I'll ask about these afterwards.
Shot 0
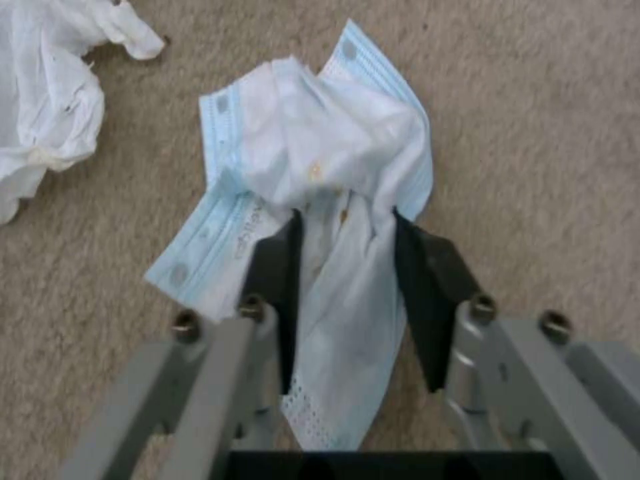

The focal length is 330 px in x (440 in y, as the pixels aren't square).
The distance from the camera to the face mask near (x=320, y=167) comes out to 12 centimeters.
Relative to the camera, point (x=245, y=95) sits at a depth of 13 centimeters.
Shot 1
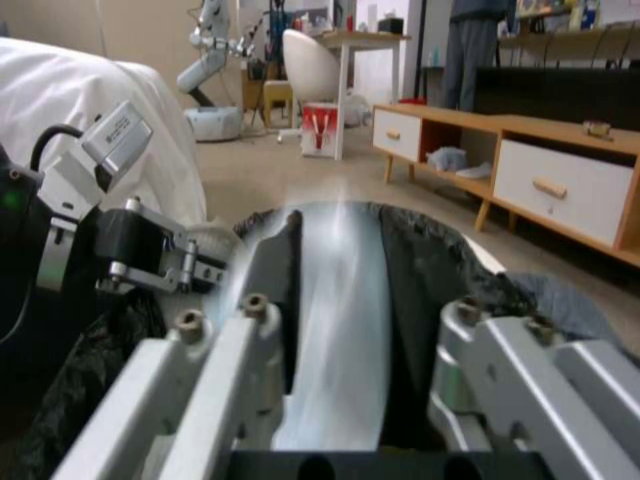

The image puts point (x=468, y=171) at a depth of 155 centimeters.
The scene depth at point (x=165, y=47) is 324 centimeters.
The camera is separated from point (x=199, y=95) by 319 centimeters.
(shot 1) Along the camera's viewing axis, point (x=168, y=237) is 21 centimeters out.
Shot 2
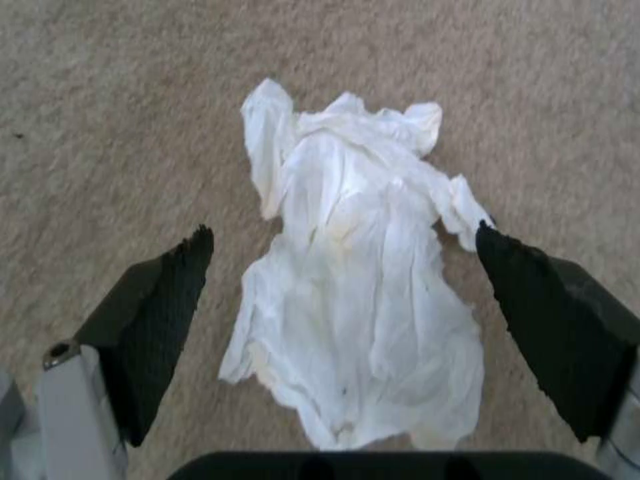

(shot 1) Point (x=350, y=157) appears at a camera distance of 262 centimeters.
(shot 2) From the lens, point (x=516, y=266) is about 10 centimeters away.
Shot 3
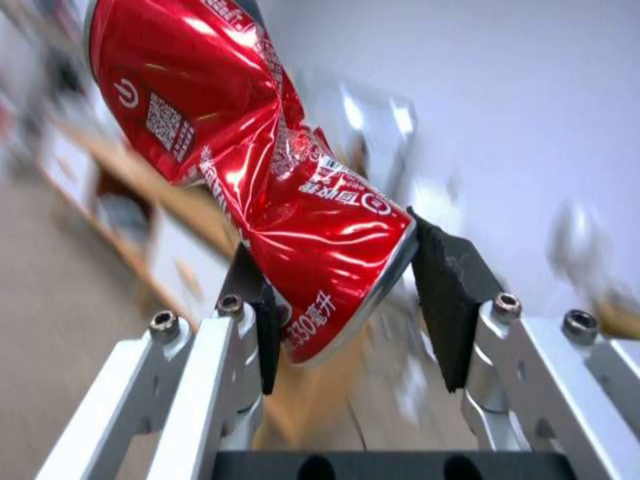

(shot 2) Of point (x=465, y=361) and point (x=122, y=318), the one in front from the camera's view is point (x=122, y=318).
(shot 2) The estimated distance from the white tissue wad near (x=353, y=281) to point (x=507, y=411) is 6 centimeters.
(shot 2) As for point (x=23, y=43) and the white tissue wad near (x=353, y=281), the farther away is point (x=23, y=43).
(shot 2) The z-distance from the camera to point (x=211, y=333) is 13 centimeters.
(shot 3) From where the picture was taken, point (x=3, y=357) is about 82 centimeters away.
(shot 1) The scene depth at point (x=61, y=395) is 18 centimeters.
